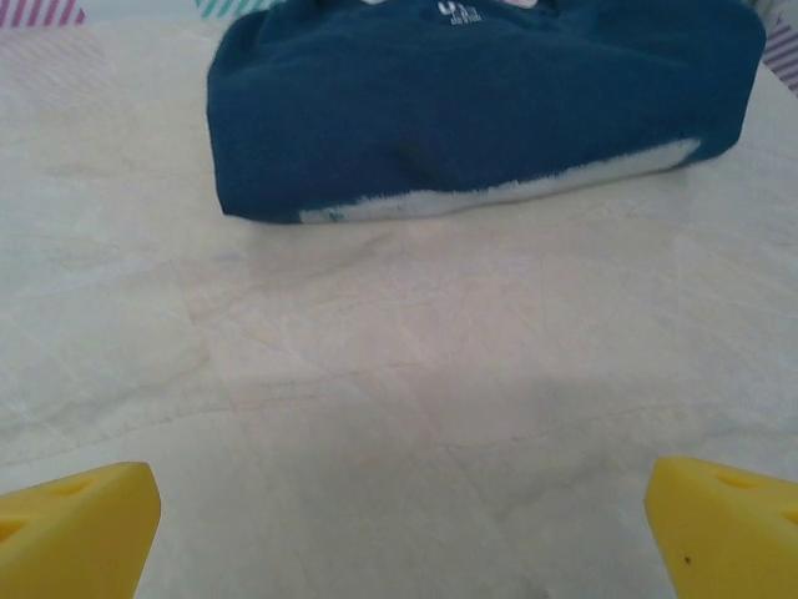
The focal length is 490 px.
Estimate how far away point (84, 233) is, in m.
0.232
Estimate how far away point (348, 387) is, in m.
0.178
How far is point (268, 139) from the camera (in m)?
0.208
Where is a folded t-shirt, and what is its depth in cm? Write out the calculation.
Pixel: (474, 105)
Edge pixels: (206, 112), (745, 112)
Span in the image = 745 - 206 = 539 px
Real span ~ 23.5 cm
Distance from the camera = focal length * real span / span in the image = 490 * 23.5 / 539 = 21.4 cm
